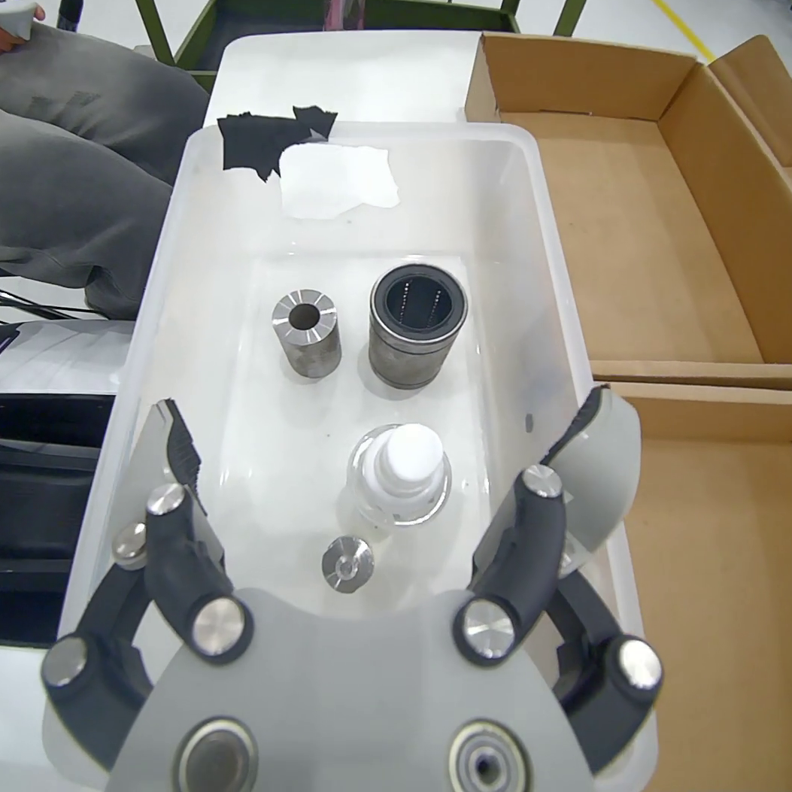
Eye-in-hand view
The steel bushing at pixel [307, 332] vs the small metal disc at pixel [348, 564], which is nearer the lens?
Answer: The small metal disc
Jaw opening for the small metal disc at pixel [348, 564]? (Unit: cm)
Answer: 2.4 cm
